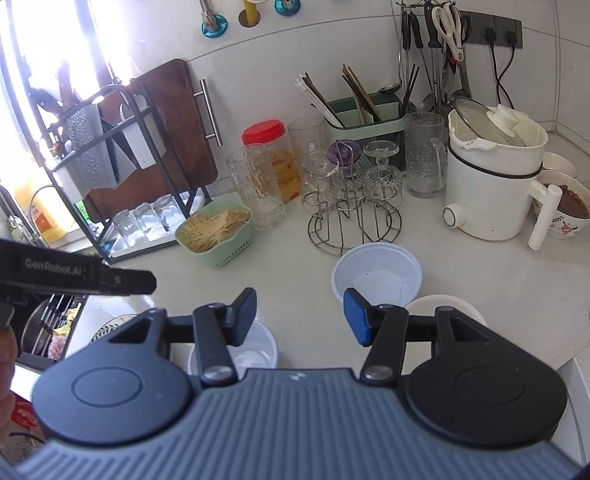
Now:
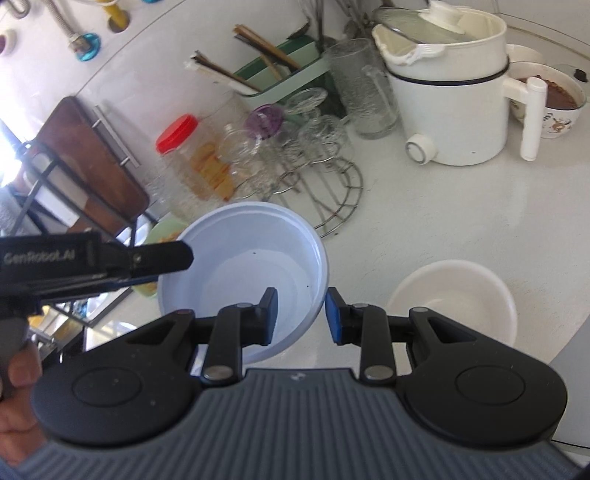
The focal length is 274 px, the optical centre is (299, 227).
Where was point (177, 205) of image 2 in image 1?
[247, 190]
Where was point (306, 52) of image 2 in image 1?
[390, 109]
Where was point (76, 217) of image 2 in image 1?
[153, 162]
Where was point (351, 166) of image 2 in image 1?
[396, 212]
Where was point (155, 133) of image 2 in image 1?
[244, 124]
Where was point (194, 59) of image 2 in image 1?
[303, 79]
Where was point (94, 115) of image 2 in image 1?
[199, 86]
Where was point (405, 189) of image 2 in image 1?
[432, 242]
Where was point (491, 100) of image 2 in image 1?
[518, 194]
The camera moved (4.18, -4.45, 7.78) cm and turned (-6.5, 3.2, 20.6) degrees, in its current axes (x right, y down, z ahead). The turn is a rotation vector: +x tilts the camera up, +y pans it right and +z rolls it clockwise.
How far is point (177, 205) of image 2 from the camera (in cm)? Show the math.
In image 1: (247, 190)
Lens distortion: too large to triangulate
Depth ≈ 40.4 cm
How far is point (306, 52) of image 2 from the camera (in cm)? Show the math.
In image 1: (390, 109)
Lens distortion: too large to triangulate
Depth ≈ 41.1 cm
